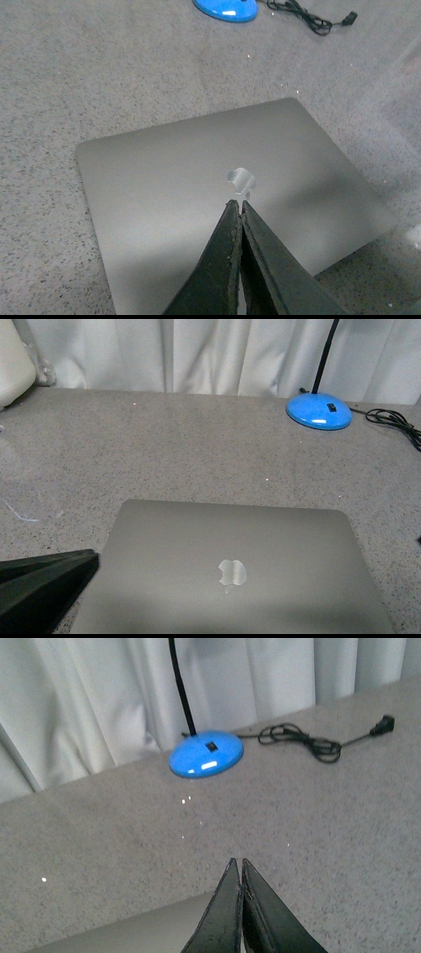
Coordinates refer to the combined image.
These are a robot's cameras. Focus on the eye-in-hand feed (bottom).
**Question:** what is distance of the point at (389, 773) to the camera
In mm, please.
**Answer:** Roughly 393mm.

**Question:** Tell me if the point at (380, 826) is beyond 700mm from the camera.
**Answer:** No.

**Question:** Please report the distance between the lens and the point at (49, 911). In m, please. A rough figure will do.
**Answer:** Roughly 0.34m.

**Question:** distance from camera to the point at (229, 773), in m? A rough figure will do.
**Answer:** Roughly 0.48m.

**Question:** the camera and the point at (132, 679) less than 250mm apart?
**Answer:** No.

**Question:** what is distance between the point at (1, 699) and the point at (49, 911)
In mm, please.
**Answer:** Roughly 356mm.

